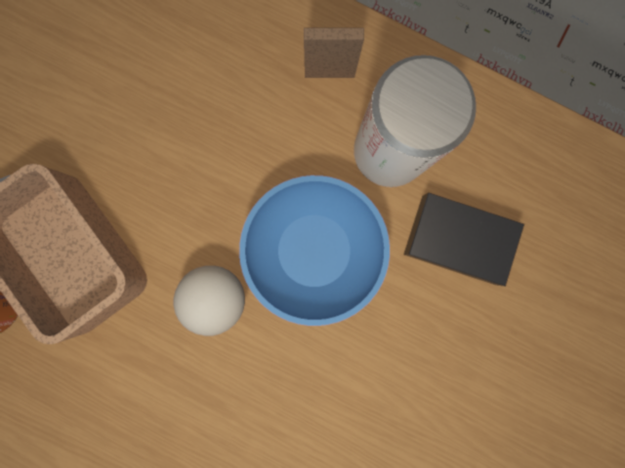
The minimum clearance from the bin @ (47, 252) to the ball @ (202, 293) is 3 cm.
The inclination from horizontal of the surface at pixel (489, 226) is 0°.
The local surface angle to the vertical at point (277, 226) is 45°.
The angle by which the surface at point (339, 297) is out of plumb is 38°.
